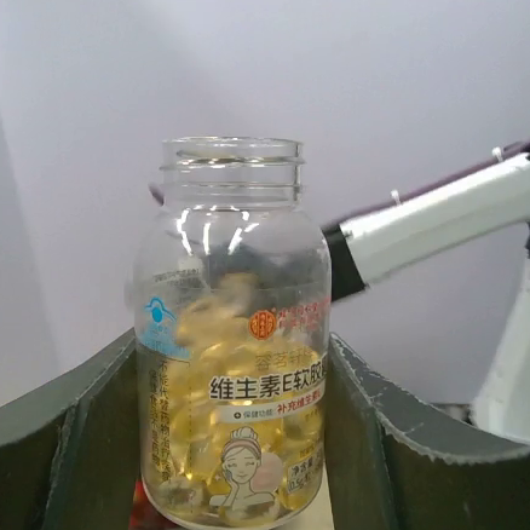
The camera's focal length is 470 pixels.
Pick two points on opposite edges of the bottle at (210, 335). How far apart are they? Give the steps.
Physical span: about 4.7 cm
Edge pixels: (137, 335), (328, 335)
Span in pixels = 328 - 137 = 191 px
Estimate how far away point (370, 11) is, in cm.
68.3
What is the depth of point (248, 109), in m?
0.76
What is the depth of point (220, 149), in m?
0.11
